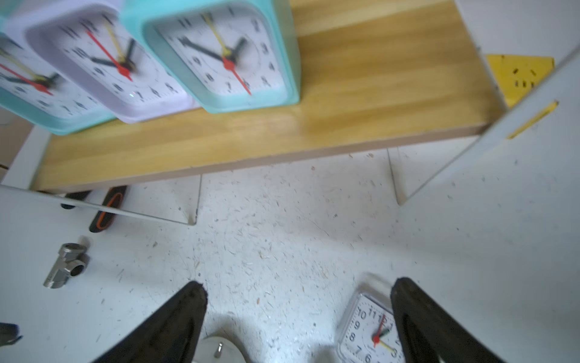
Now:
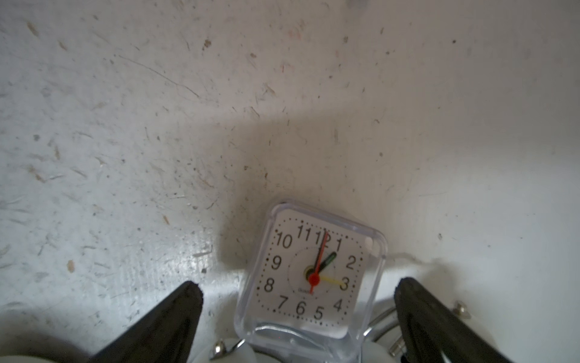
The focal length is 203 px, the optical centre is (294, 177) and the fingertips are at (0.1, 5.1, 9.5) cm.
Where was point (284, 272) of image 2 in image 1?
[360, 332]
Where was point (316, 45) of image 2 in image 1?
[382, 222]
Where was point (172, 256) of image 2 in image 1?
[301, 310]
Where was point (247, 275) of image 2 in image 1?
[337, 334]
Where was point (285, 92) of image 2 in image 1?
[366, 239]
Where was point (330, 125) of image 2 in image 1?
[388, 259]
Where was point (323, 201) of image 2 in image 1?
[384, 295]
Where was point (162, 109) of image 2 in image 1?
[313, 238]
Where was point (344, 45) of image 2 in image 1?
[396, 223]
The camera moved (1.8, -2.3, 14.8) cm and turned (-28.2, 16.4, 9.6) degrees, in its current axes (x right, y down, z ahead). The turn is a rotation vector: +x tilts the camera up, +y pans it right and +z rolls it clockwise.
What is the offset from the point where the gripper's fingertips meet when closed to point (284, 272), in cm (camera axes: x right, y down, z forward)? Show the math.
Same point in image 1: (360, 332)
Lens distortion: small, but non-square pixels can throw off triangulation
Depth by eye ≈ 11.1 cm
Right of the camera ≈ -0.6 cm
Down from the camera ≈ 4.8 cm
From the fingertips = (right, down, depth) − fingertips = (-0.6, 4.8, 11.1) − (0.1, 5.1, 9.5) = (-0.7, -0.3, 1.6) cm
Would closing now pinch that exact spot? no
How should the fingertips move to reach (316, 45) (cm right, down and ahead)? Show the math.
Same point in image 1: (382, 222)
Lens distortion: small, but non-square pixels can throw off triangulation
Depth by eye ≈ 11.1 cm
Right of the camera ≈ 1.2 cm
Down from the camera ≈ -6.7 cm
From the fingertips = (right, down, depth) − fingertips = (1.2, -6.7, 11.1) − (0.1, 5.1, 9.5) = (1.1, -11.8, 1.6) cm
Would closing now pinch that exact spot? no
